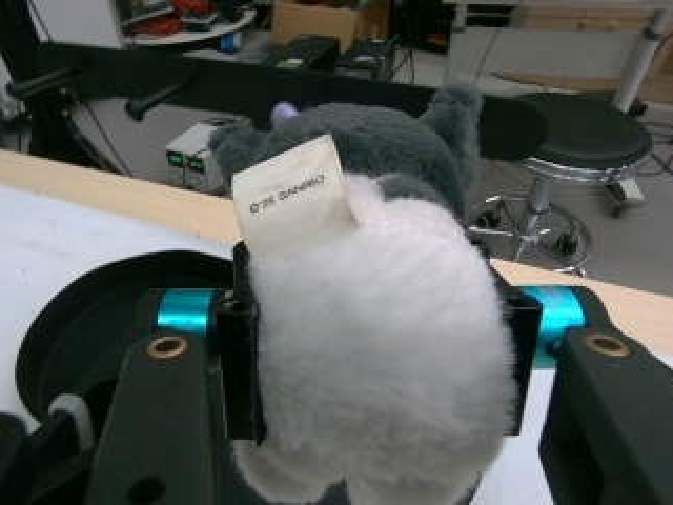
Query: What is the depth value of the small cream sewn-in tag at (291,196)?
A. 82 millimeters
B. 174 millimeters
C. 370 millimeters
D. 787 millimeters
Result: A
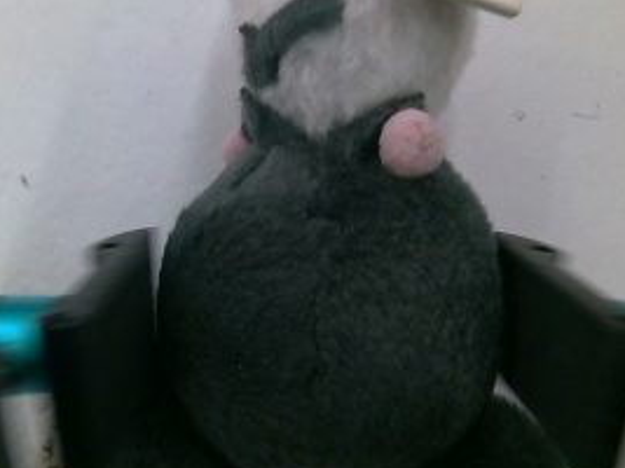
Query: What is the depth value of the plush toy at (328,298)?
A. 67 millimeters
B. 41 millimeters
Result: A
